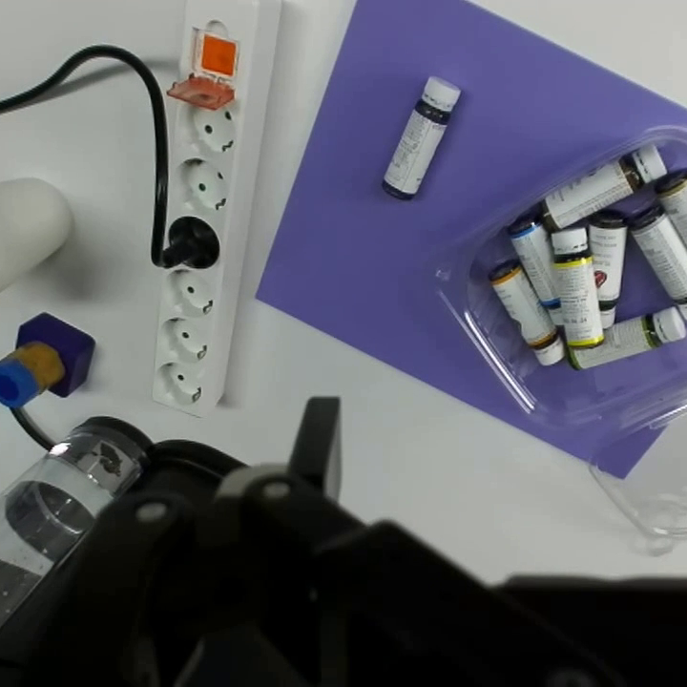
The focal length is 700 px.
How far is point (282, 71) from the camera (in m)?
0.476
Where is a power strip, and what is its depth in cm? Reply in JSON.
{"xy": [236, 191], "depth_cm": 49.5}
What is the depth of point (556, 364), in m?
0.530
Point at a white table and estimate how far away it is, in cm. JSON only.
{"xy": [446, 459], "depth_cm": 59.8}
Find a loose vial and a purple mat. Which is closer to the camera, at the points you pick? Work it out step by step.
Loose vial: pixel (416, 143), depth ≈ 45.9 cm
Purple mat: pixel (337, 210), depth ≈ 51.5 cm
Comparison: 45.9 < 51.5
Answer: loose vial
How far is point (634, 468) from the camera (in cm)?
56.0
